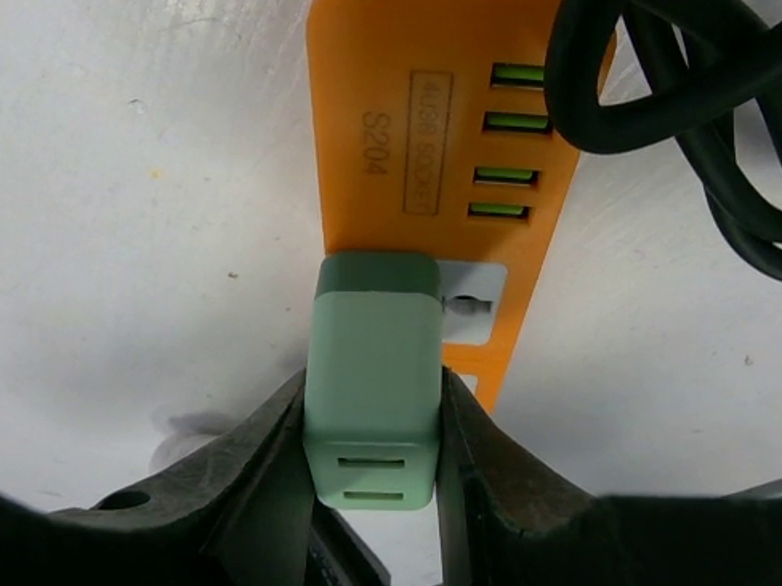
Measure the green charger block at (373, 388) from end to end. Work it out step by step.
Physical span ≈ 5.5 cm
Edge pixels: (373, 253), (373, 508)
Apparent span = 508 - 253 = 255 px
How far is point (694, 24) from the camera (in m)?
0.085
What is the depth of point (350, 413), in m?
0.122
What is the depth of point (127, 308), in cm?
21.3
